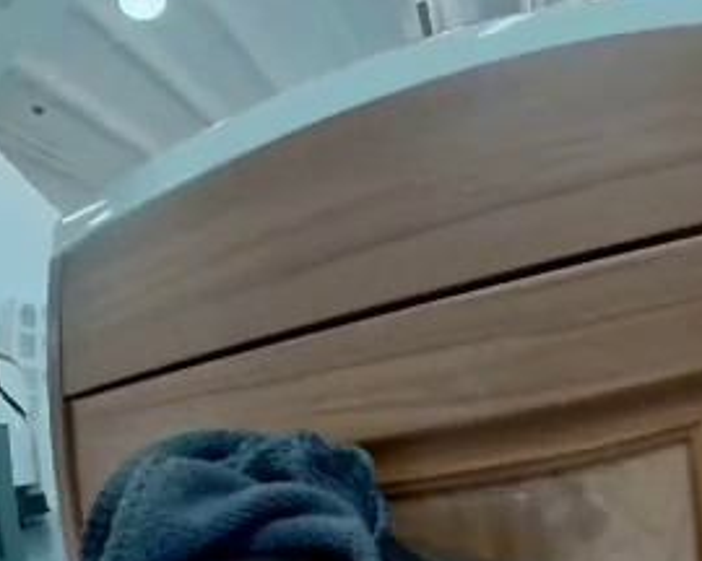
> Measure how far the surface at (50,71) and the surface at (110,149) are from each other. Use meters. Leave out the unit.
2.1
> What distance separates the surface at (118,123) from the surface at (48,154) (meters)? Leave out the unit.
1.6
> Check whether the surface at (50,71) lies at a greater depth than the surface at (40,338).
yes
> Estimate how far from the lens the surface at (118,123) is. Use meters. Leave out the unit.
6.6
